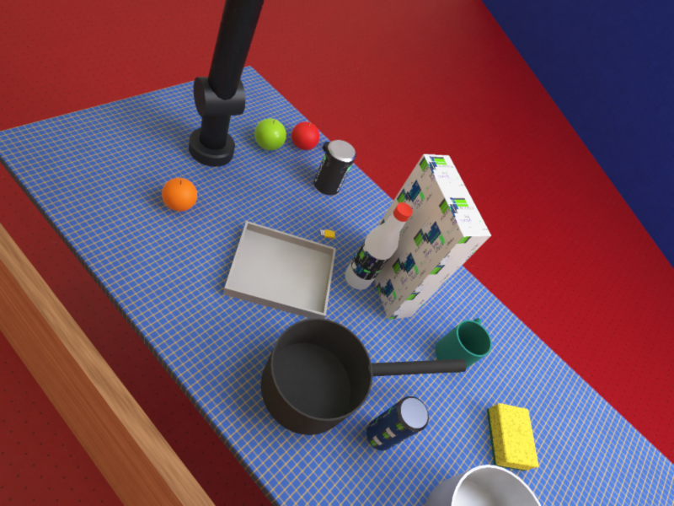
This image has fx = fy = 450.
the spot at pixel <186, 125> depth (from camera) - 41.8 inches
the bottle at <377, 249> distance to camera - 33.3 inches
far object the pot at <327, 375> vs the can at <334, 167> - The can
